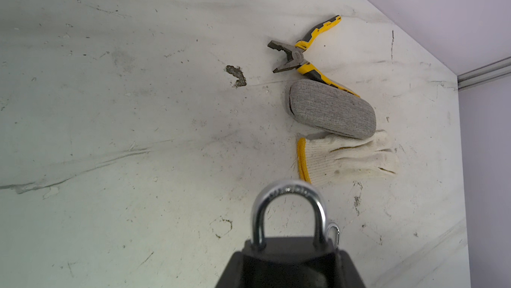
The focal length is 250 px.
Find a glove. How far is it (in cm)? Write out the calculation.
Position in the image: (336, 158)
Opposite edges: (345, 137), (350, 180)
Span in the image = √((350 − 345)² + (180 − 137)²) = 43 px
Actual span ≈ 6.3 cm
Depth = focal length × actual span / span in the image = 250 × 6.3 / 43 = 36.6 cm
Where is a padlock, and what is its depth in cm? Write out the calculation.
Position in the image: (289, 268)
Opposite edges: (244, 257), (335, 257)
Span in the image = 335 − 244 = 91 px
Actual span ≈ 3.1 cm
Depth = focal length × actual span / span in the image = 250 × 3.1 / 91 = 8.5 cm
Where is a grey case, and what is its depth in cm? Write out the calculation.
Position in the image: (321, 106)
Opposite edges: (326, 130), (338, 89)
Span in the image = √((338 − 326)² + (130 − 89)²) = 43 px
Actual span ≈ 6.1 cm
Depth = focal length × actual span / span in the image = 250 × 6.1 / 43 = 35.5 cm
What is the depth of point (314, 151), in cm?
36.1
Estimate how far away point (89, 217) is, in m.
0.22
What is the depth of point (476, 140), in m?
0.66
